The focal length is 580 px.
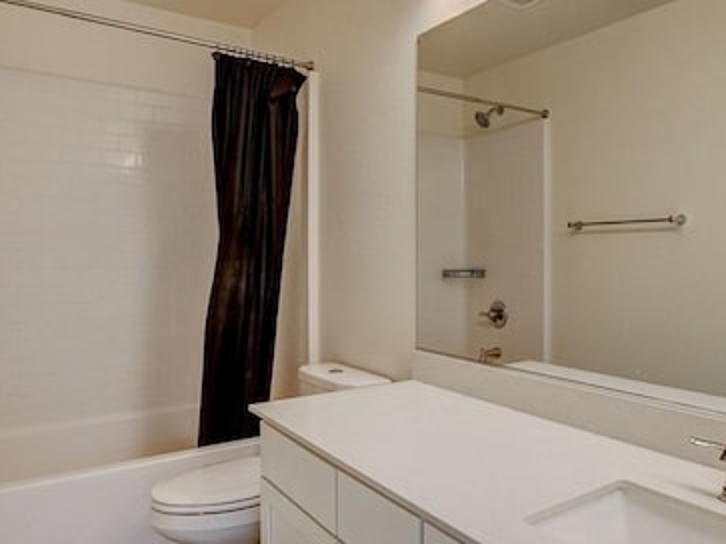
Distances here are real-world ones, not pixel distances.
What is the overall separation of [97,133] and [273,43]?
979 mm

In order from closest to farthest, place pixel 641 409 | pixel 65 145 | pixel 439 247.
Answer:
1. pixel 641 409
2. pixel 439 247
3. pixel 65 145

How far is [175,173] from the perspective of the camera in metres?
3.22

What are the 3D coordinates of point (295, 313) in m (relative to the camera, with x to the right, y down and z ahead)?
(-0.31, 0.20, 2.86)

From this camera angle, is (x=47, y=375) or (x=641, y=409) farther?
(x=47, y=375)

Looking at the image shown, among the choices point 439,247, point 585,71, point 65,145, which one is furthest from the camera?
point 65,145

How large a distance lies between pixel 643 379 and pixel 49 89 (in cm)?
289

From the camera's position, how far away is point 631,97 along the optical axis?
135cm

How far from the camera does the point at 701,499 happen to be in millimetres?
948

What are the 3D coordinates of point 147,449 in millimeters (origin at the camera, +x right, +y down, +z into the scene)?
(-1067, 893, 3108)

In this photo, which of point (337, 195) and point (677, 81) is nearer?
point (677, 81)

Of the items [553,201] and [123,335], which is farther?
[123,335]

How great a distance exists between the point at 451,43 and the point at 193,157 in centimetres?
184

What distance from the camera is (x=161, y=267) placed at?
3.20 metres

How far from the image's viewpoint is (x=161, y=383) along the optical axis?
3194 millimetres

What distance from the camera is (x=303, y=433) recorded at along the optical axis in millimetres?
1412

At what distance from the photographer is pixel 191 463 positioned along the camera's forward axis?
7.33 ft

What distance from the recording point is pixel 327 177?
102 inches

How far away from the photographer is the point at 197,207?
326 centimetres

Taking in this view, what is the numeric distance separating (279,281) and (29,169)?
1.33 metres

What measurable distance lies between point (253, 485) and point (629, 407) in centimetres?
123

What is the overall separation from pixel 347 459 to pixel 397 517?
21 cm

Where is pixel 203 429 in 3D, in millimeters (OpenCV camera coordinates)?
(-639, 643, 2492)
